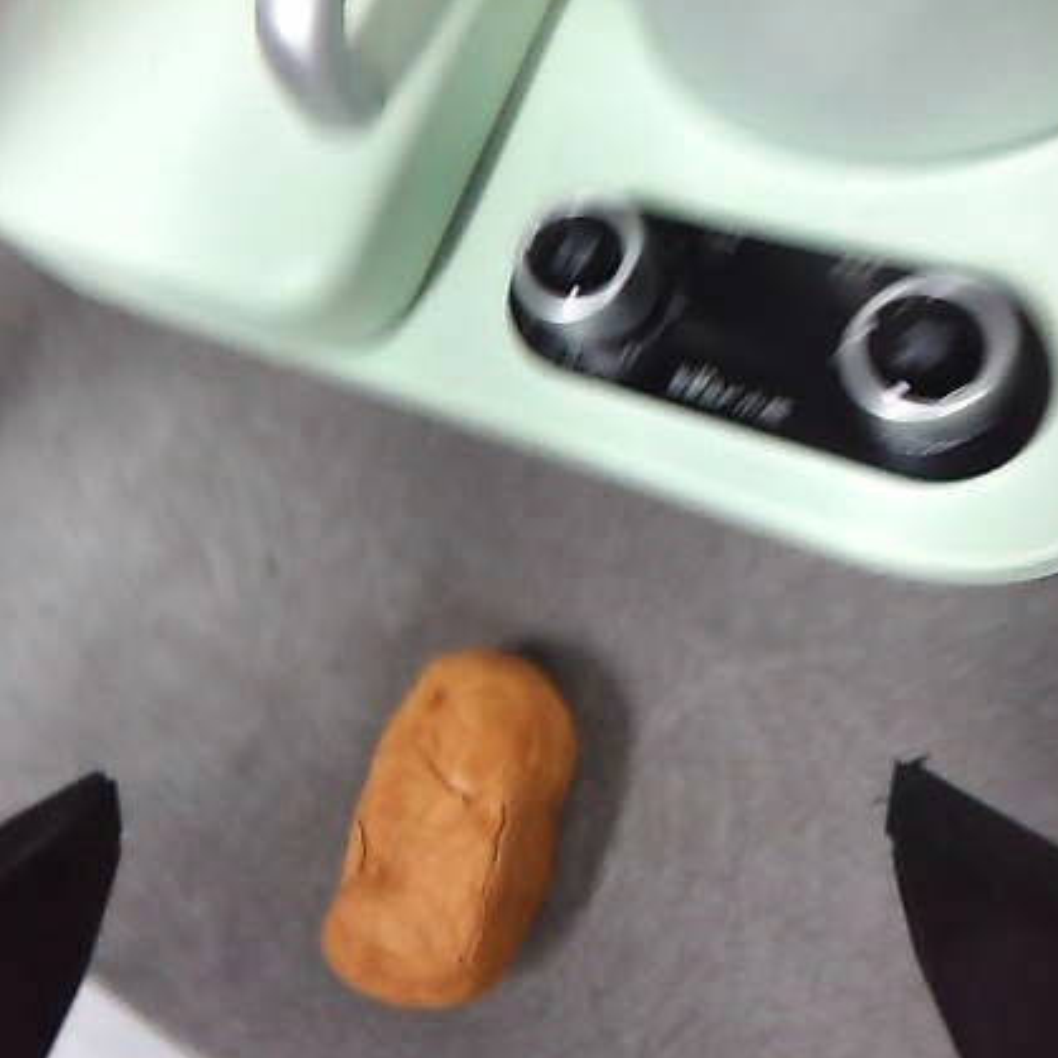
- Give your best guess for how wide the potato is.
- 56mm
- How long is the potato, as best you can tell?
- 92mm
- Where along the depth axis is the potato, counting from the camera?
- 283mm
